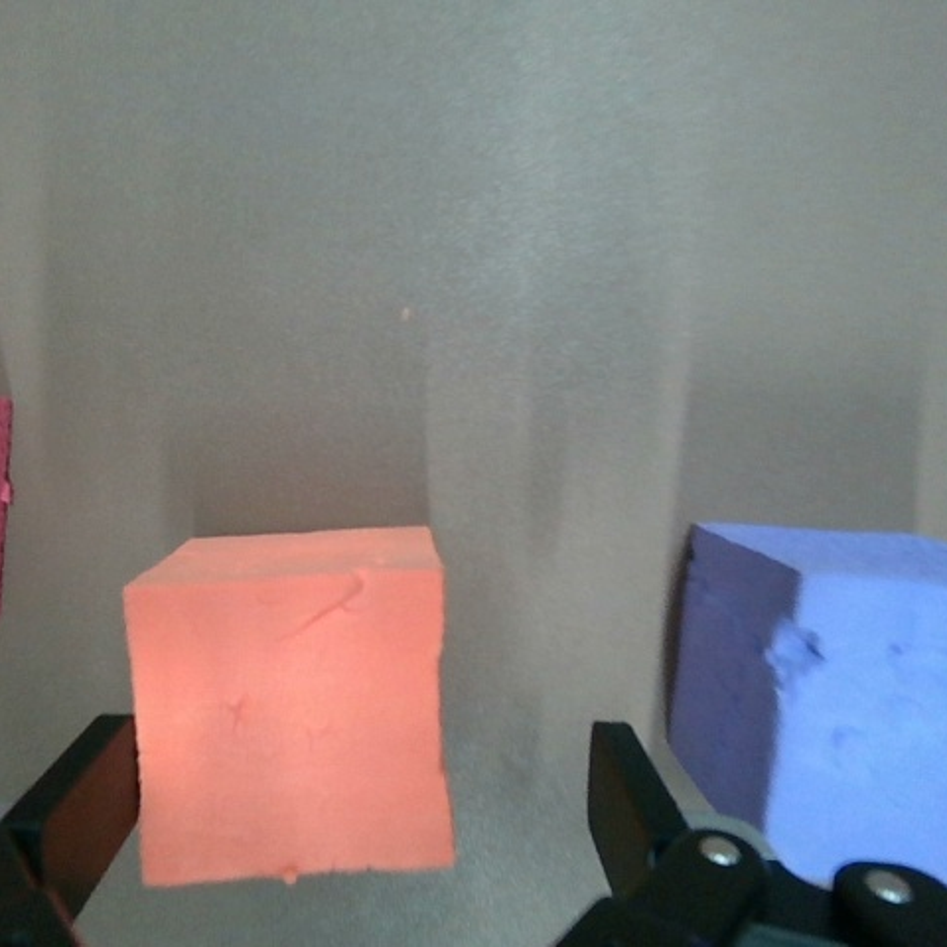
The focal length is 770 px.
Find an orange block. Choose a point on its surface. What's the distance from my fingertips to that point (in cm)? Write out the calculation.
Where the fingertips would meet: pixel (364, 771), depth ≈ 16.4 cm
Orange block: pixel (285, 652), depth ≈ 14.2 cm
Forward = object depth − fingertip depth = 14.2 − 16.4 = -2.2 cm
Right of the fingertips ≈ -1.3 cm
Down from the fingertips ≈ -3.1 cm
Distance = √(forward² + right² + down²) = √((-2.2)² + (-1.3)² + (-3.1)²) = 4.0 cm
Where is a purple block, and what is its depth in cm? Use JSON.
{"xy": [855, 711], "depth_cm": 14.6}
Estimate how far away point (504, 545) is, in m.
0.201
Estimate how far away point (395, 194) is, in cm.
19.4
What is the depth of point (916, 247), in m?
0.191
